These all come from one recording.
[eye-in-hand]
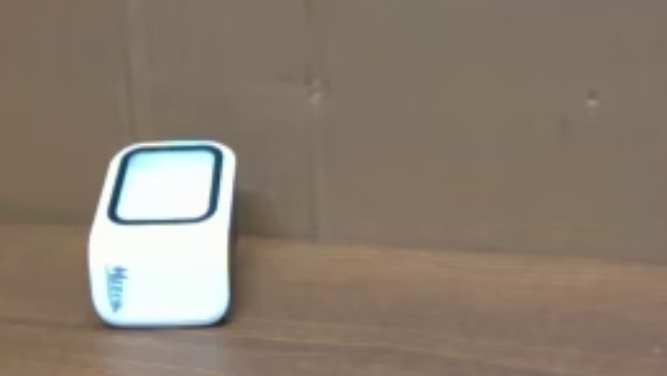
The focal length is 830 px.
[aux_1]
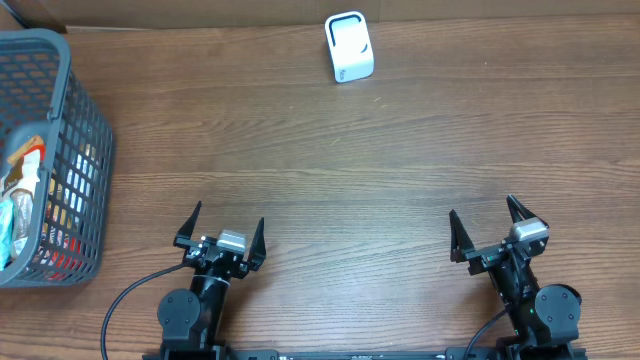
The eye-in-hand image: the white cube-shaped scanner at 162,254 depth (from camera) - 51.0 centimeters
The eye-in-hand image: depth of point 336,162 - 64.2 centimeters
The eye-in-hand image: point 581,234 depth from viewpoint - 61.7 centimeters
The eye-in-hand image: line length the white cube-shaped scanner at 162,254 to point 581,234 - 30.5 centimeters
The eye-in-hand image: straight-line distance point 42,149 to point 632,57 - 46.7 centimeters
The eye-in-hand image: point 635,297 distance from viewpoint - 56.1 centimeters
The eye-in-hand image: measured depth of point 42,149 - 70.2 centimeters
